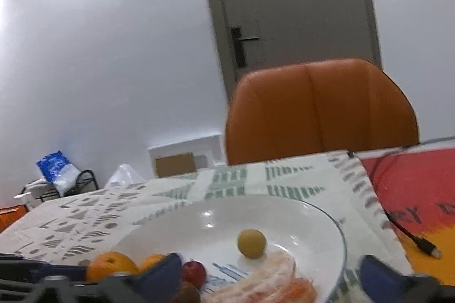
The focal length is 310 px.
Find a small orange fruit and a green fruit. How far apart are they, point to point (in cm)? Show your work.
Small orange fruit: pixel (107, 264), depth ≈ 17.8 cm
Green fruit: pixel (252, 241), depth ≈ 26.3 cm
Gap in the image plane ≈ 9.3 cm
Depth gap = 26.3 - 17.8 = 8.5 cm
Straight-line distance = √(gap in the image plane² + depth gap²) = √(9.3² + 8.5²) = 12.6 cm
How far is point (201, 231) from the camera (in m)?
0.299
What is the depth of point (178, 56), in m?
1.548
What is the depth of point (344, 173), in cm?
39.8
